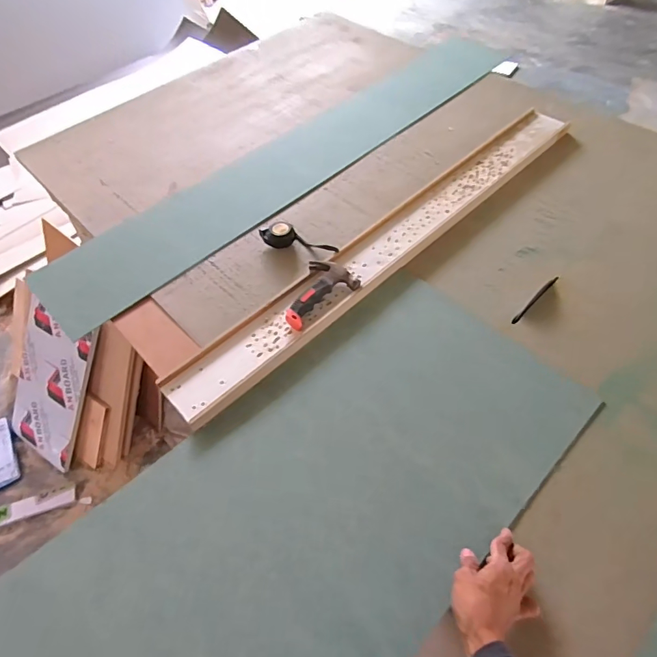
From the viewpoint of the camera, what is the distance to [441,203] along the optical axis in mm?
997

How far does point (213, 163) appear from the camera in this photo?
1.153 meters

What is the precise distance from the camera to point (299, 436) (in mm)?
694

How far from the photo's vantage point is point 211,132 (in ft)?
4.039

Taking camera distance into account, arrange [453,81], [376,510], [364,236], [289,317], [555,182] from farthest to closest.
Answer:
[453,81] → [555,182] → [364,236] → [289,317] → [376,510]

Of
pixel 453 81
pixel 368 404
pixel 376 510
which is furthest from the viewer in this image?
pixel 453 81

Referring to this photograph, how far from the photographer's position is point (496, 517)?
63.0cm

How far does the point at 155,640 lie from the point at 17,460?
4.353 feet

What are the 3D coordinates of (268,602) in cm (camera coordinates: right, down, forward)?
(-7.5, 34.2, 55.7)

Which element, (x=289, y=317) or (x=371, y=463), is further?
(x=289, y=317)

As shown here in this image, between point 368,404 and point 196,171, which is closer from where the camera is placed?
point 368,404

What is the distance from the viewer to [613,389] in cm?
72.0

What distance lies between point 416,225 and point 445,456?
0.506m

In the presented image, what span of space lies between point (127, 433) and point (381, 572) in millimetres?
1152

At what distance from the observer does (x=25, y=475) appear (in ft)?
4.954

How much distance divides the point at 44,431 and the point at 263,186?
3.771 feet

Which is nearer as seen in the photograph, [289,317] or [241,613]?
[241,613]

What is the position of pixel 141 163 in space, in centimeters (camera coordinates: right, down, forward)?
(-47.9, -42.3, 114.1)

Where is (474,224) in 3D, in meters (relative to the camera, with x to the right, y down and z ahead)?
(0.316, -0.225, 0.964)

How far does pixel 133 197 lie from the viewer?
3.545ft

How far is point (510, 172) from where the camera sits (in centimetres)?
104.5

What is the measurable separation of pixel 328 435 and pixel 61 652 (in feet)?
1.364

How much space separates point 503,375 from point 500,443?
114 millimetres
